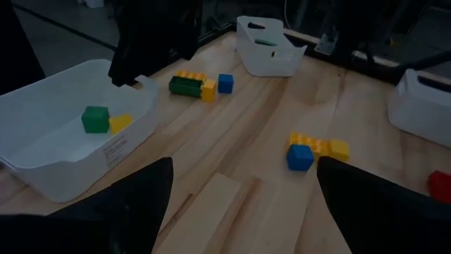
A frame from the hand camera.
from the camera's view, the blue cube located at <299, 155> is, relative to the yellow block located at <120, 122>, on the right.
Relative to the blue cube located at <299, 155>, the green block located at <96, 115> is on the left in the image.
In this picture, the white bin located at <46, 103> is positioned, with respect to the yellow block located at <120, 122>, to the left.
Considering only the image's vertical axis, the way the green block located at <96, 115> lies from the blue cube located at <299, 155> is up.
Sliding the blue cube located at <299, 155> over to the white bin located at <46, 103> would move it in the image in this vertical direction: up.
